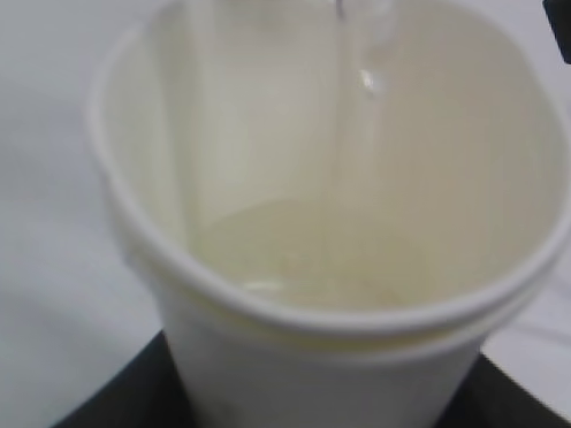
**Say whether point (89,35) sits closer to the lens than point (84,345) does.
A. No
B. Yes**
A

**What's the distance between point (7,279) and point (48,142)?
A. 0.086 m
B. 0.336 m
C. 0.664 m
D. 0.170 m**
A

**How far off is point (540,360) from whoever took this picture?
A. 0.098 m
B. 0.062 m
C. 0.153 m
D. 0.241 m**
D

**Under 0.04 m from the camera, point (499,405)?
A. Yes
B. No**
B

**For this image, determine the depth of point (48,142).
A. 0.295 m
B. 0.140 m
C. 0.067 m**
A

